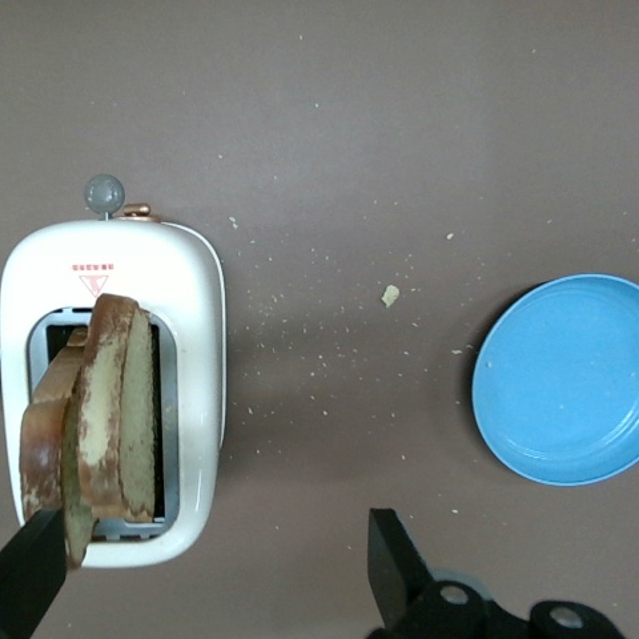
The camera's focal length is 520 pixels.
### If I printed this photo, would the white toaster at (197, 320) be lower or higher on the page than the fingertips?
In the photo, the white toaster at (197, 320) appears higher than the fingertips.

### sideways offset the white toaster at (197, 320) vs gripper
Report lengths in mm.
My estimate is 22 mm to the left.

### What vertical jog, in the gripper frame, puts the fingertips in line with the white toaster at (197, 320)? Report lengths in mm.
It's 52 mm up in the gripper's frame.

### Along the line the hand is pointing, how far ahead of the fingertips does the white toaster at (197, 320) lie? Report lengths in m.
About 0.152 m.

